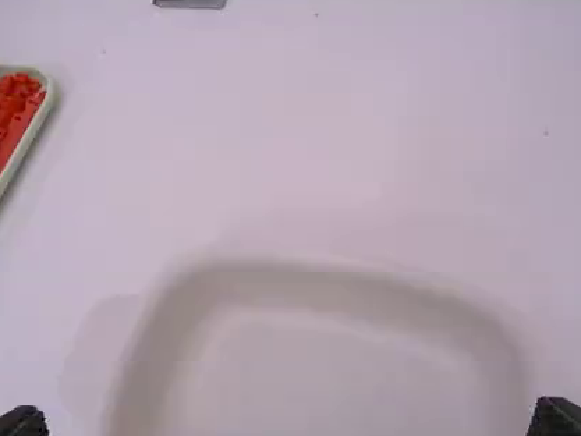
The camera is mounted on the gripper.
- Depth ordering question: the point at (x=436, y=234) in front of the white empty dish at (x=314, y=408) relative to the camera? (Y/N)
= N
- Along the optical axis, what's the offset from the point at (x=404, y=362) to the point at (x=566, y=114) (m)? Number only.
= 0.077
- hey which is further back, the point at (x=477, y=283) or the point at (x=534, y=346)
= point at (x=477, y=283)
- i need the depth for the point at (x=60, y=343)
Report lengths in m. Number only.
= 0.306
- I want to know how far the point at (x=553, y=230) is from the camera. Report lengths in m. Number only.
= 0.309
